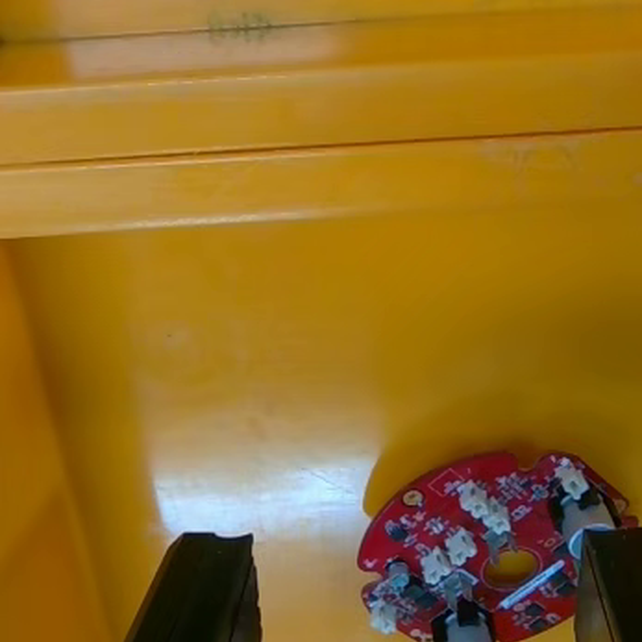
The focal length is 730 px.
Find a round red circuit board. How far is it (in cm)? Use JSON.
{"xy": [483, 555], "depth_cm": 24.1}
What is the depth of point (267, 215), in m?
0.15
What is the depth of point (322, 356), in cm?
23.0
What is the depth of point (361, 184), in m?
0.15
